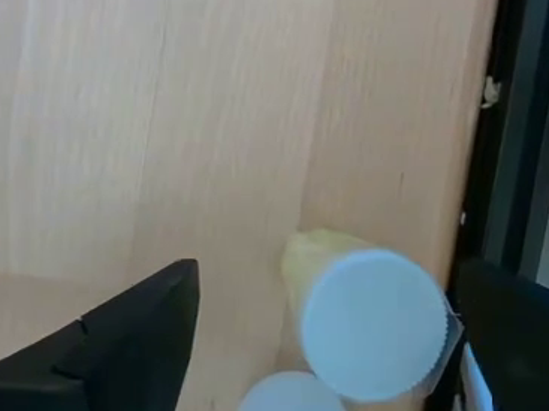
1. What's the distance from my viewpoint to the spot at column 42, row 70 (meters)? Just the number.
0.139
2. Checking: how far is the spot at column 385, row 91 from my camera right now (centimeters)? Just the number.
14.9
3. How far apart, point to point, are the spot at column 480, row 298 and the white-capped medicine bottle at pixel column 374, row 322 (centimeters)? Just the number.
2.3
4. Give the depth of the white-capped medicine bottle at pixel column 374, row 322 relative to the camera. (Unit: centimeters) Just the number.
8.5
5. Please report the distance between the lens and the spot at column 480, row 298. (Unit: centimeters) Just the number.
9.2
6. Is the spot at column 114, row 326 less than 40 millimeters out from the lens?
no
